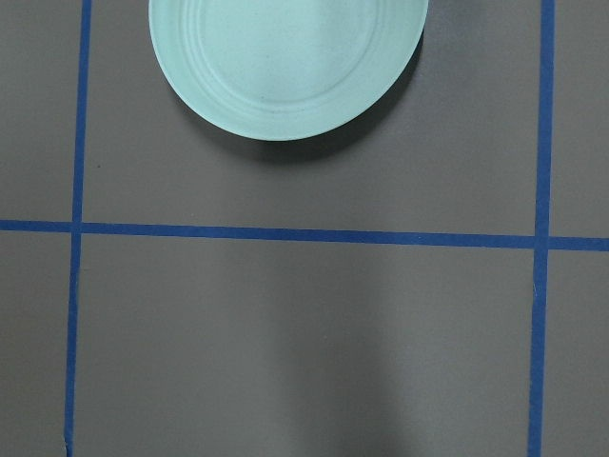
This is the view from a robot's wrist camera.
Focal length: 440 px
Determine the distance from the mint plate at <286, 57> to the spot at <63, 22>. Answer in cm.

Roughly 22.6 cm

Camera-to-spot at <96, 47> range? Answer in cm.

Roughly 41.3 cm

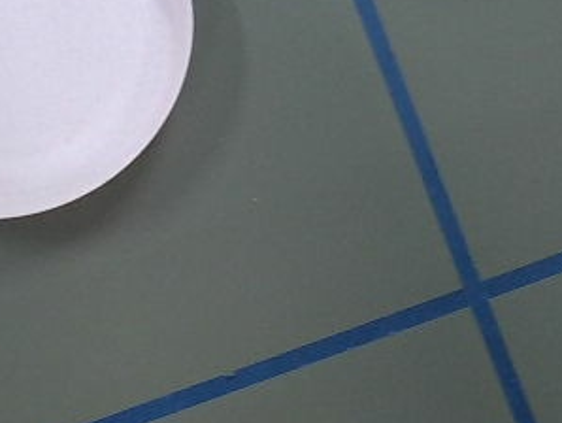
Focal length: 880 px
Determine the distance from the spot at <464, 295> to the spot at <325, 416>. Answer in cm.

Roughly 9.7 cm

Camera-to-spot at <468, 248> range? Answer in cm.

Roughly 47.0 cm

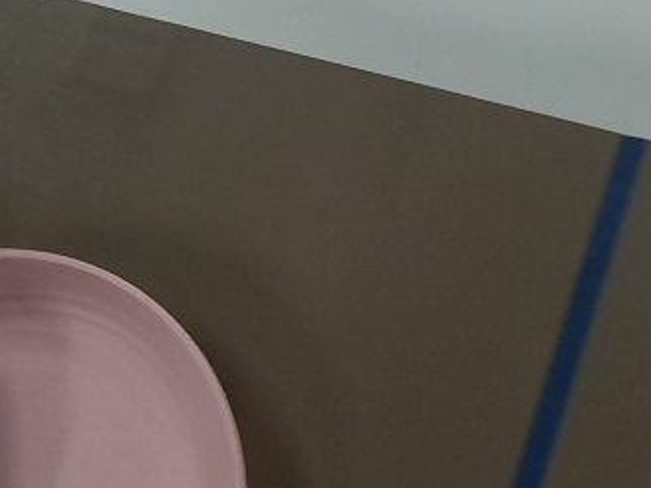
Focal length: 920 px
Determine the distance from the spot at <225, 231> to the spot at <88, 129>. Answer in cm.

Roughly 7.4 cm

Camera-to-spot at <18, 459> range? Answer in cm.

Roughly 35.8 cm

